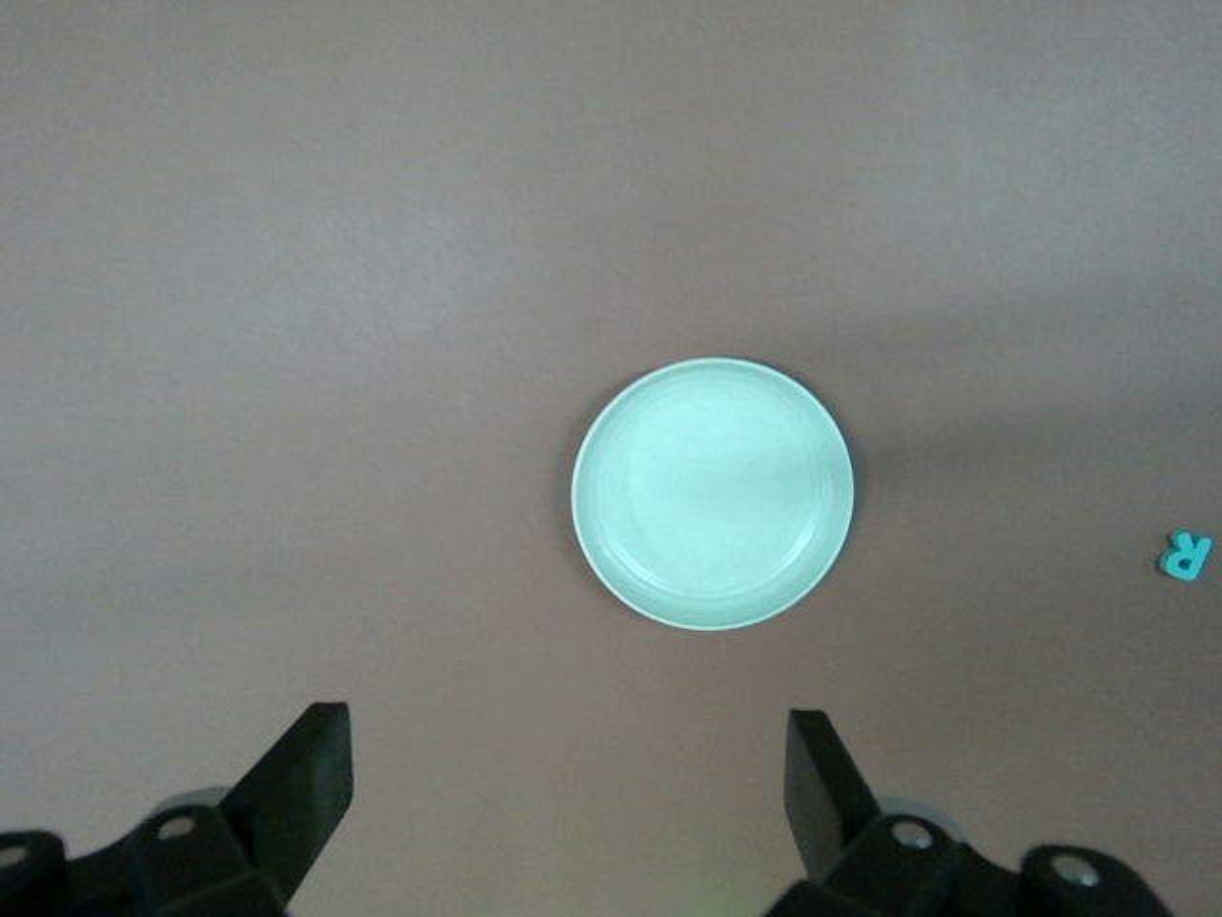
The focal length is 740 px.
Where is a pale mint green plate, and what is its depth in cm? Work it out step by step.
Location: (715, 469)
Edges: (571, 493), (852, 493)
Size in pixels = 852 − 571 = 281 px
Physical size ≈ 20.0 cm
Distance = focal length × physical size / size in pixels = 740 × 20.0 / 281 = 52.7 cm
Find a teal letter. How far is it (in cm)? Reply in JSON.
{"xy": [1180, 562], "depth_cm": 55.5}
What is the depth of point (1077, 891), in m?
0.092
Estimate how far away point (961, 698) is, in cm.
58.2
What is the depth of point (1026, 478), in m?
0.543
